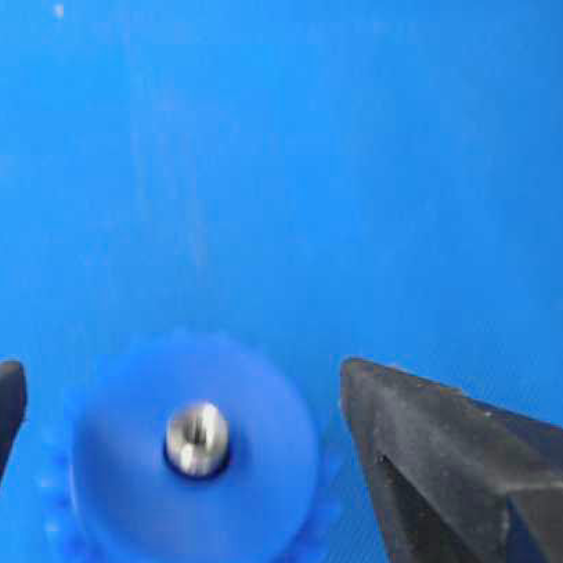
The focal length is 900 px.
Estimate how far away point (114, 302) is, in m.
0.236
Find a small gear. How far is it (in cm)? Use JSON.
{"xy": [191, 479], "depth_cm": 17.4}
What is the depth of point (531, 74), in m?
0.277
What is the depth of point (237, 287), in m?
0.240
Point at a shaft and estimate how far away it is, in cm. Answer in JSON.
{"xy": [197, 437], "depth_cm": 17.3}
